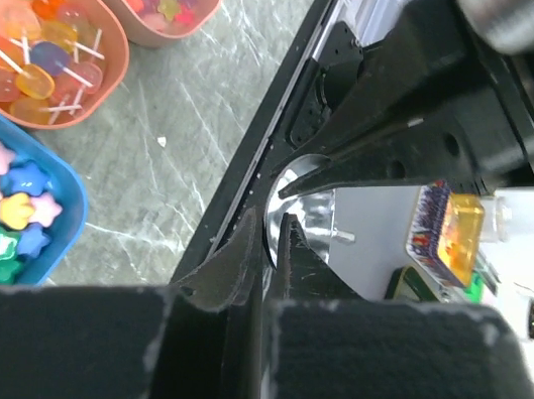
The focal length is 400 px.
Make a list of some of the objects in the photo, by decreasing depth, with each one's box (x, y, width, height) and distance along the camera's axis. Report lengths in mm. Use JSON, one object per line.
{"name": "star-shaped candy", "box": [29, 192, 34, 36], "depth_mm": 266}
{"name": "star-shaped candy", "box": [7, 161, 42, 35], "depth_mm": 260}
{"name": "star-shaped candy", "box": [16, 224, 35, 35], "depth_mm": 258}

